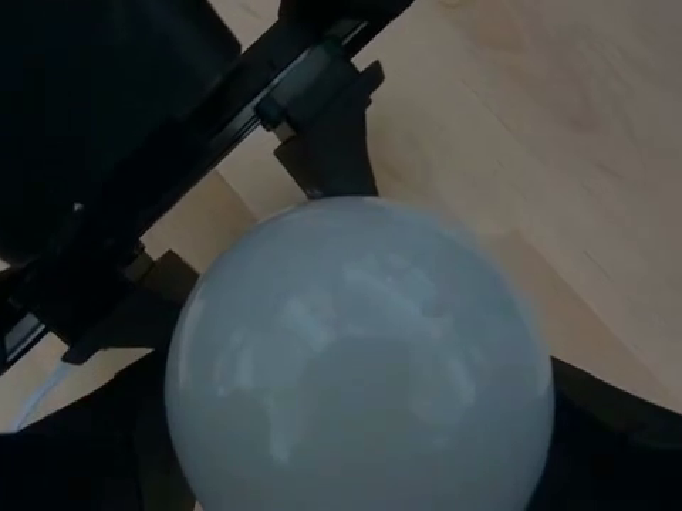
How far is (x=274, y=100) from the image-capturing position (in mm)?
113

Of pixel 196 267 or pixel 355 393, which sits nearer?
pixel 355 393

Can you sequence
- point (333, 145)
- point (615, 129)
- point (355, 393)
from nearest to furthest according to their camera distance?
point (355, 393) < point (333, 145) < point (615, 129)

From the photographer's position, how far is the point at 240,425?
2.37 inches

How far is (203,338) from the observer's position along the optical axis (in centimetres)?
6.5

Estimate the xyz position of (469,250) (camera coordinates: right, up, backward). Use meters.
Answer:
(0.019, 0.001, -0.072)

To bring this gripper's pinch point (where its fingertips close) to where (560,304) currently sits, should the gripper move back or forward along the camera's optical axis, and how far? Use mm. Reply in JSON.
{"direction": "forward", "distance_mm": 94}

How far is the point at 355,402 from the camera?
60 mm

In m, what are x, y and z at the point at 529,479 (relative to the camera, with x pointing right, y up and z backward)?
(0.026, -0.031, -0.066)

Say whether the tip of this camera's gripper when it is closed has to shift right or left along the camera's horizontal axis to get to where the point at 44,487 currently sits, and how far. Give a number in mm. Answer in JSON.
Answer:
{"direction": "left", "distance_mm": 27}

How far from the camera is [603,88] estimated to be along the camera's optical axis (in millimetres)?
214

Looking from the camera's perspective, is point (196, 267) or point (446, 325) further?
point (196, 267)

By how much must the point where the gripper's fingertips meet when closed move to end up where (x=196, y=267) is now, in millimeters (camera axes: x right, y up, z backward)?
(-71, 14, -111)

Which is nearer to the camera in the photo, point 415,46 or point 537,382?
point 537,382

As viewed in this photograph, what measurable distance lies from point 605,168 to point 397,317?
188 millimetres

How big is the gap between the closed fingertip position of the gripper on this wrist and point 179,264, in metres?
0.062

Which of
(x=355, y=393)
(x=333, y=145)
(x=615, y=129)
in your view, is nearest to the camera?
(x=355, y=393)

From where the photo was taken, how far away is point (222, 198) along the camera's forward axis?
0.735 feet

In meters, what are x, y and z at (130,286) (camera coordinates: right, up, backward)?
(-0.056, -0.008, -0.118)

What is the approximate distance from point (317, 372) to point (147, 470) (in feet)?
0.090

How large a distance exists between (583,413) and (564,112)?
0.182 metres

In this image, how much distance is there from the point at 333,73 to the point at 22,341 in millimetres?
108

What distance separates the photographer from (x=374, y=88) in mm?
124

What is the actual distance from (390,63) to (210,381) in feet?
0.657

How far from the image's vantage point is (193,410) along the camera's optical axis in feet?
0.208

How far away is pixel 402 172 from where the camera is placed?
0.218 meters

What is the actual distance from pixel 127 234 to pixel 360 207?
0.229ft
